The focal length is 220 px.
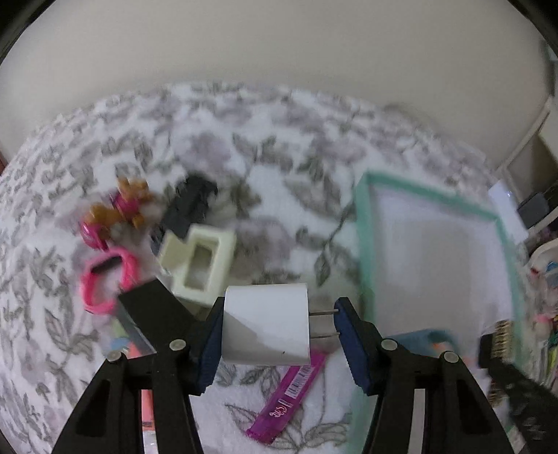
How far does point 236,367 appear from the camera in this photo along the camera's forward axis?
0.13 metres

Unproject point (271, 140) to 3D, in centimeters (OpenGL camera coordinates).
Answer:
(-0.9, 10.0, -24.6)

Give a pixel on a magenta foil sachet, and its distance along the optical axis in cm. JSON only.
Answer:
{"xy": [289, 392], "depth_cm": 11.8}

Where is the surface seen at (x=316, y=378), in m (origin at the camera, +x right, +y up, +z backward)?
(0.027, -0.107, -0.132)

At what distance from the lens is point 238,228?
0.615ft

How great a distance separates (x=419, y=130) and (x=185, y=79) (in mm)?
445

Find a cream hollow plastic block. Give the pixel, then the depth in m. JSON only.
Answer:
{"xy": [202, 266], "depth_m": 0.147}

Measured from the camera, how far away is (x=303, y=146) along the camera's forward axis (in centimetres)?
24.5

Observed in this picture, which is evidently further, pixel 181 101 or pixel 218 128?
pixel 181 101

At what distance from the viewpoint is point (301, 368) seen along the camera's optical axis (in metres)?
0.13

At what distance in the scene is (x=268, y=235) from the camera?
186 millimetres

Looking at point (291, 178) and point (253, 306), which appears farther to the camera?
point (291, 178)

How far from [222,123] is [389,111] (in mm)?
284

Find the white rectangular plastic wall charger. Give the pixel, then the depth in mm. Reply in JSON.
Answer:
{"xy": [265, 324], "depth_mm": 95}

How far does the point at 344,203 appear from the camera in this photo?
0.21 meters

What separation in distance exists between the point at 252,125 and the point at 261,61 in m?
0.18

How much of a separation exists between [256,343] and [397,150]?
29.2 centimetres

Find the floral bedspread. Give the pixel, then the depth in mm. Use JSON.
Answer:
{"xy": [267, 176], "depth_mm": 217}

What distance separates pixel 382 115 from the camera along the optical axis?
312 mm

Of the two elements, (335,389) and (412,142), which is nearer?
(335,389)

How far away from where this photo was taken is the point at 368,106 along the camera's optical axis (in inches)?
12.62
